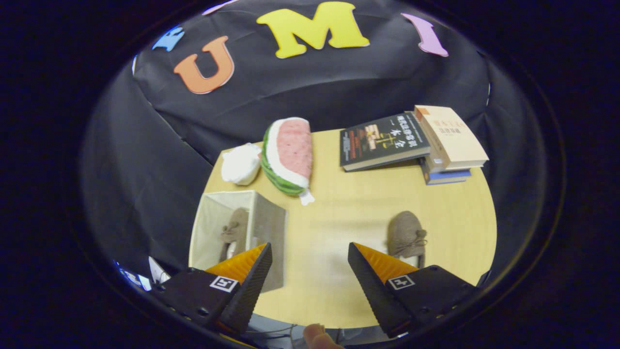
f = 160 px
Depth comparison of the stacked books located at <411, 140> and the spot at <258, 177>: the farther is the spot at <258, 177>.
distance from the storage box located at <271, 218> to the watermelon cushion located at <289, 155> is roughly 193 millimetres
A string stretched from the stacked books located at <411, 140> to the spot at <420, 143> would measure 27 millimetres.
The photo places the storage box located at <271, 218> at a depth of 361 millimetres.
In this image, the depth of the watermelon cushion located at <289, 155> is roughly 412 millimetres.
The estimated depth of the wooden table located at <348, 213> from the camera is 395 millimetres.
